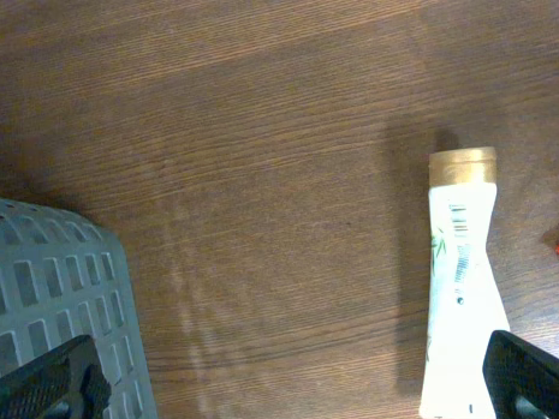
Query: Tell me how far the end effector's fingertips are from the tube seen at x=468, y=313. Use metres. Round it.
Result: 0.24 m
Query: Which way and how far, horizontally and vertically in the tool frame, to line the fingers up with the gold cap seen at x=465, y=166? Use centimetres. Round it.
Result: right: 13 cm / down: 2 cm
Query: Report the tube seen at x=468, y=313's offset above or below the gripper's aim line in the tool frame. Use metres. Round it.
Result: down: 0.12 m
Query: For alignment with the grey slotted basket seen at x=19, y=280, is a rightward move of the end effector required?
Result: no
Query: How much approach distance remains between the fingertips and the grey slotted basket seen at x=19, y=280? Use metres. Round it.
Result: 0.11 m
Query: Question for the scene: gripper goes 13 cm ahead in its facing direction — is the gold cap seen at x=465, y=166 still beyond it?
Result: yes
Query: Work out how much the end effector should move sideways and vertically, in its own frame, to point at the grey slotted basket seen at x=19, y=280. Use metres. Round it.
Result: left: 0.15 m / down: 0.05 m
